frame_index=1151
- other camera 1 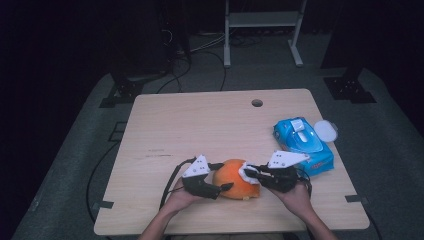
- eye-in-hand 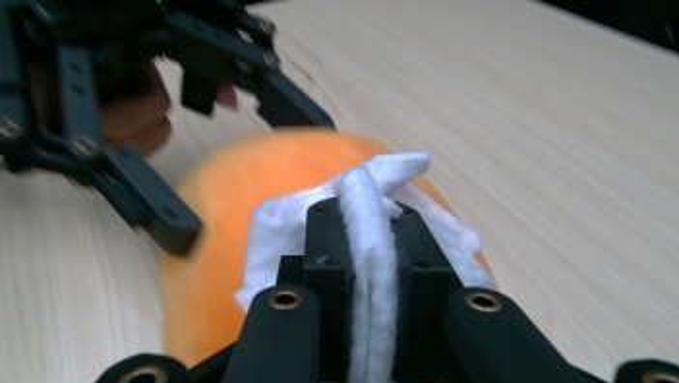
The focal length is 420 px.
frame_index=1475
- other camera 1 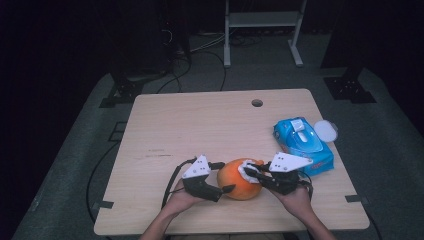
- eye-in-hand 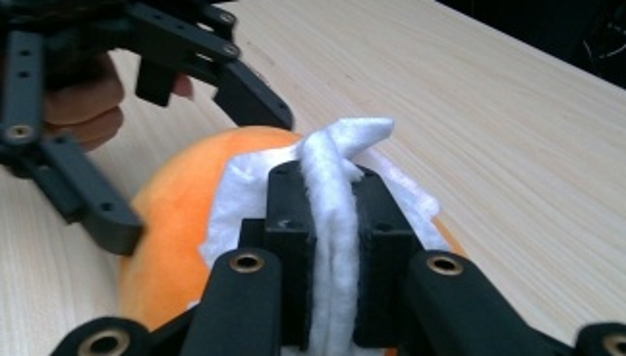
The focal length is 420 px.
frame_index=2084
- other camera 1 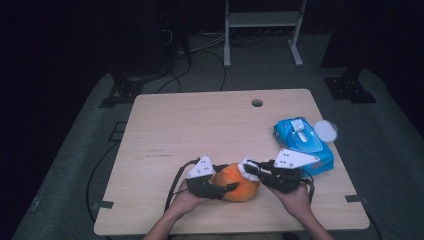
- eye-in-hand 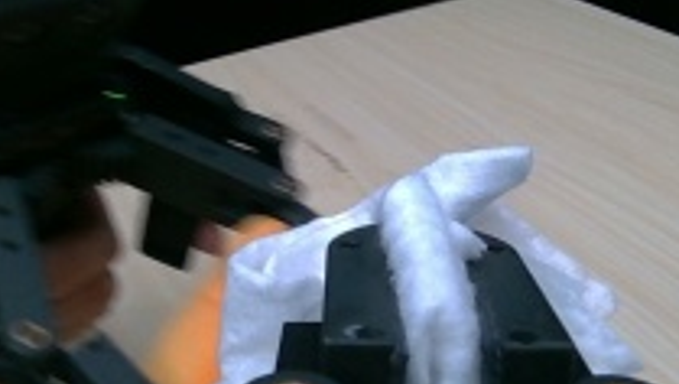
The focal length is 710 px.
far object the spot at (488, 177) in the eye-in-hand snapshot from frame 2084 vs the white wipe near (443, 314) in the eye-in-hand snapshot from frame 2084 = The spot at (488, 177) in the eye-in-hand snapshot from frame 2084
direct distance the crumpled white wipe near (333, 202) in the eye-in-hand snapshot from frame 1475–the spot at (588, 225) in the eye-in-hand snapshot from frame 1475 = 290mm
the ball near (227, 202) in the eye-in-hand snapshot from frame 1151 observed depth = 119mm
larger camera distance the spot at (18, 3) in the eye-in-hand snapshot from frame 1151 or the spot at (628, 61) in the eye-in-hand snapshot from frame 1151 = The spot at (628, 61) in the eye-in-hand snapshot from frame 1151
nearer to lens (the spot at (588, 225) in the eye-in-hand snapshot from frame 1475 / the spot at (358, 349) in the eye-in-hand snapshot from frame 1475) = The spot at (358, 349) in the eye-in-hand snapshot from frame 1475
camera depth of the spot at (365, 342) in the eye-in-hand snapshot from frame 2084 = 73mm
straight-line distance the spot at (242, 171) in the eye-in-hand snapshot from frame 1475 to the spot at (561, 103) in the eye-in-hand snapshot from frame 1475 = 419mm
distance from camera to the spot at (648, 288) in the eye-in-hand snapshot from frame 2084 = 328mm
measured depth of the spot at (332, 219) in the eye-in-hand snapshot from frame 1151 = 89mm
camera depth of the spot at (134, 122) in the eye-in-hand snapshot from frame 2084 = 191mm
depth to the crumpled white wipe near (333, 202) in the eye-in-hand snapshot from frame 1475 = 84mm
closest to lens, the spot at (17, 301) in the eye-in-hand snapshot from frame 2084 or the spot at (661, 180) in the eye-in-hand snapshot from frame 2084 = The spot at (17, 301) in the eye-in-hand snapshot from frame 2084
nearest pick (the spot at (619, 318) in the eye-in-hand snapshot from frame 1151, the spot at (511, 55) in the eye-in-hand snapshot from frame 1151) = The spot at (619, 318) in the eye-in-hand snapshot from frame 1151
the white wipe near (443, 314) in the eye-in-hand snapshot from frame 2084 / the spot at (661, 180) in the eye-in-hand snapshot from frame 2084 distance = 369mm
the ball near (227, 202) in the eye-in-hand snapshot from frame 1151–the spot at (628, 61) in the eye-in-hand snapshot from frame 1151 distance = 460mm
